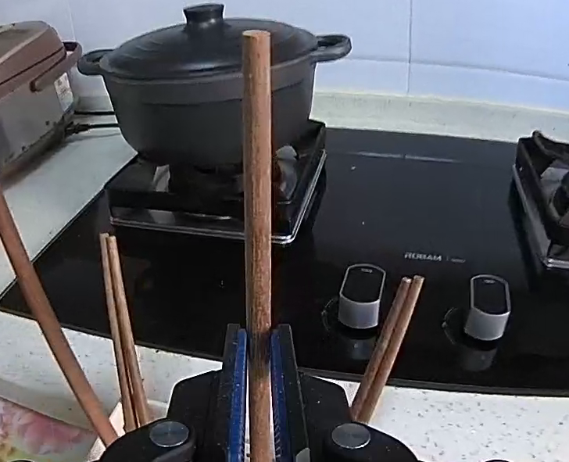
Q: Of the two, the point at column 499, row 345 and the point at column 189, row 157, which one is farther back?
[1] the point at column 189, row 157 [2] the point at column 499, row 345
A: 1
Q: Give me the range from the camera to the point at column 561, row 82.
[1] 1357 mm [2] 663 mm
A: 2
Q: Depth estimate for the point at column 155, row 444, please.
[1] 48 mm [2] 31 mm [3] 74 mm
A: 3
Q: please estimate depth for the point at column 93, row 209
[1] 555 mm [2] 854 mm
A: 1
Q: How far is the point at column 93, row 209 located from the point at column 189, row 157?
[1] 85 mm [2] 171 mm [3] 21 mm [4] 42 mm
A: 2
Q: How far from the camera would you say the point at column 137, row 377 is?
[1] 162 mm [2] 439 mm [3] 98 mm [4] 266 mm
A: 4
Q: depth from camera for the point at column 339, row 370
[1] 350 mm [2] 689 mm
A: 1
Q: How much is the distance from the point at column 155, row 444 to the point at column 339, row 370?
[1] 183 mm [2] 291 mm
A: 2
